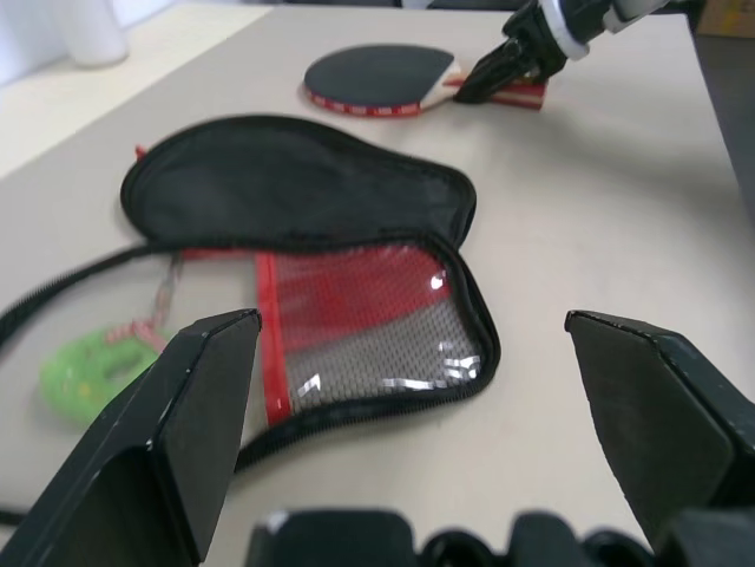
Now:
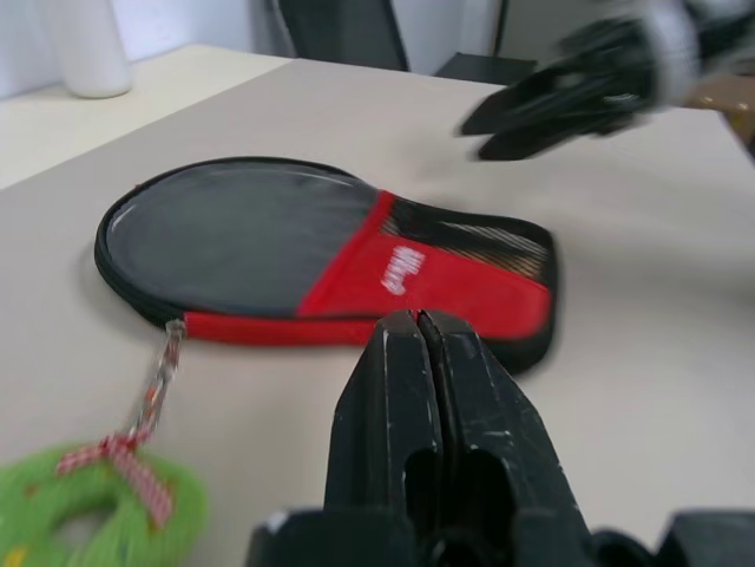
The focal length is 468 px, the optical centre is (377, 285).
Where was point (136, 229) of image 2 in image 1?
[142, 181]
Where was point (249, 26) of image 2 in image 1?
out of view
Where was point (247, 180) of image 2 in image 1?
[231, 130]
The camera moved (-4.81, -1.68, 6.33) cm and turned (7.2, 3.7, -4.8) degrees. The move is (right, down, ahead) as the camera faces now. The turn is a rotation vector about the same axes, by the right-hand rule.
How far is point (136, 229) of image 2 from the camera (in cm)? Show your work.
In image 1: (142, 181)
Lens distortion: small
Without the rotation = (142, 181) rotated by (-7.2, -3.7, 4.8) degrees = (116, 218)
Parallax in x = 116 - 136 = -20 px
Pixels from centre = 116 - 377 = -261 px
Depth = (focal length * move right - pixels from centre * move ahead) / parallax = (468 * (-4.81) - (-261) * 6.33) / (-20) = (-2251.08 - (-1652.13)) / (-20) = -598.95 / (-20) = 29.9 cm
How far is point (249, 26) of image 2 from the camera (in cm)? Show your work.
In image 1: out of view, so can't triangulate
Depth: about 99.6 cm
